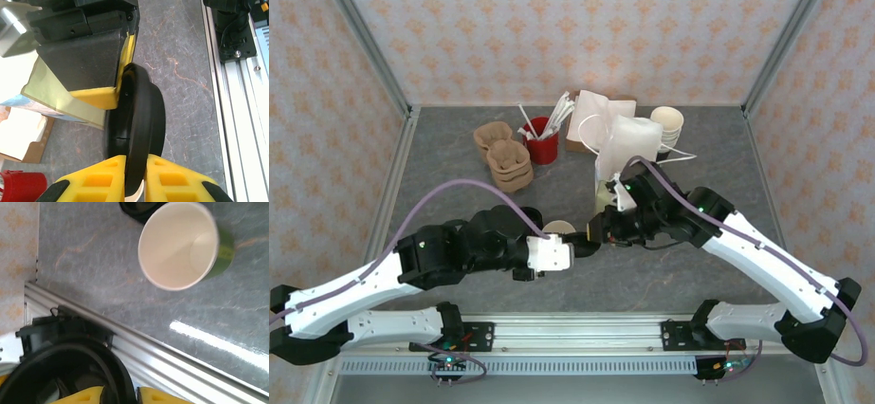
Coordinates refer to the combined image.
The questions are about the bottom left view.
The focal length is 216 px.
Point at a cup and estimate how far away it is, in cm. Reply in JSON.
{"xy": [178, 243], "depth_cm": 28.5}
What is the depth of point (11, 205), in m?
0.599
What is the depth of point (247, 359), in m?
0.288
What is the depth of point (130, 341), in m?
0.427
